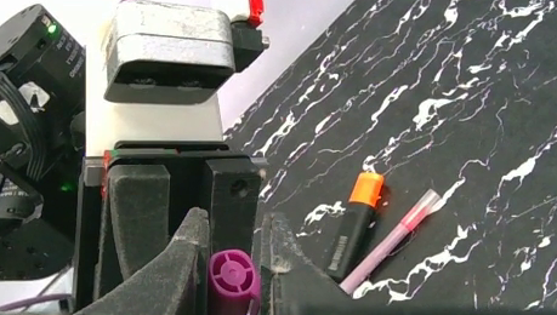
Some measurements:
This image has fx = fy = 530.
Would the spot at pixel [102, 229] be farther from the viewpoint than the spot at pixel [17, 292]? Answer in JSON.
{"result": false}

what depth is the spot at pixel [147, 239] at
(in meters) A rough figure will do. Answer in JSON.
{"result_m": 0.20}

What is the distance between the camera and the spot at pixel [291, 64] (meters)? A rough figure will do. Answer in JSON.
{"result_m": 0.74}

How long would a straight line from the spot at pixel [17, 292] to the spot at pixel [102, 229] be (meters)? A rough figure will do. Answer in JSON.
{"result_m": 0.64}

